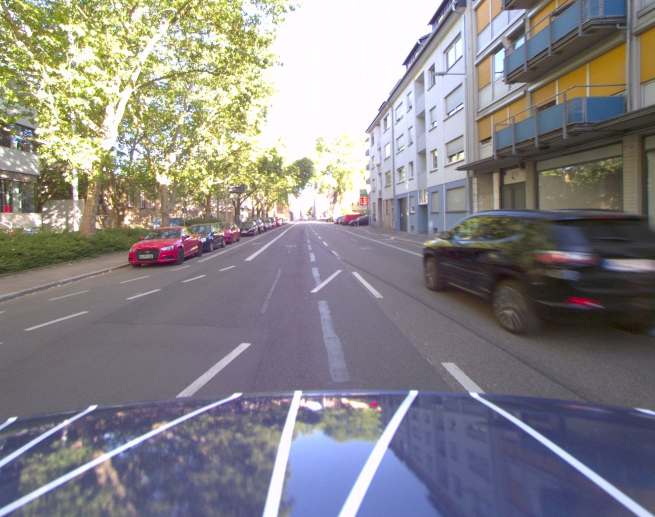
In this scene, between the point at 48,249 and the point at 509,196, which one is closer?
the point at 48,249

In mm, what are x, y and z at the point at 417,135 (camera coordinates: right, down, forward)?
(6787, -9461, 25774)

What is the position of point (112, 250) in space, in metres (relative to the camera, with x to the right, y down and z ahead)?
(-9.76, -0.36, 14.70)

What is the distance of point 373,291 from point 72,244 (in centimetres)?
1208

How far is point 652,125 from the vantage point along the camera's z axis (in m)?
8.52

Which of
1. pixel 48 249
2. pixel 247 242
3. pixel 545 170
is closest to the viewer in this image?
pixel 48 249

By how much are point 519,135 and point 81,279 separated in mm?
14753

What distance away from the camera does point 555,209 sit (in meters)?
13.4

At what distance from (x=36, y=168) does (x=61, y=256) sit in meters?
20.6

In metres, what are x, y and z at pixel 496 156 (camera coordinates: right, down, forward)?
(6.23, -3.86, 12.94)

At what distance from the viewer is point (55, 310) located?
6667 mm

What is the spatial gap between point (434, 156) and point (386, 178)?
1322 centimetres

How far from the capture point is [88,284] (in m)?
9.45

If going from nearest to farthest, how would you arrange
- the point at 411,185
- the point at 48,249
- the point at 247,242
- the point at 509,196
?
the point at 48,249
the point at 509,196
the point at 247,242
the point at 411,185

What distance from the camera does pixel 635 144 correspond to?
9.32 m

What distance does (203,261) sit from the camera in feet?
45.0

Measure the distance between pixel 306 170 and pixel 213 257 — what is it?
1349 inches

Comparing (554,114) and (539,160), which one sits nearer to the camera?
(554,114)

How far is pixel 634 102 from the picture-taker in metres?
9.17

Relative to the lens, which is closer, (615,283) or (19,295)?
(615,283)

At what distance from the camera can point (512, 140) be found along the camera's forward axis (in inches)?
474

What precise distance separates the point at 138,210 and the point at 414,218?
130 ft

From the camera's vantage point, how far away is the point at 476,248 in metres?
5.54
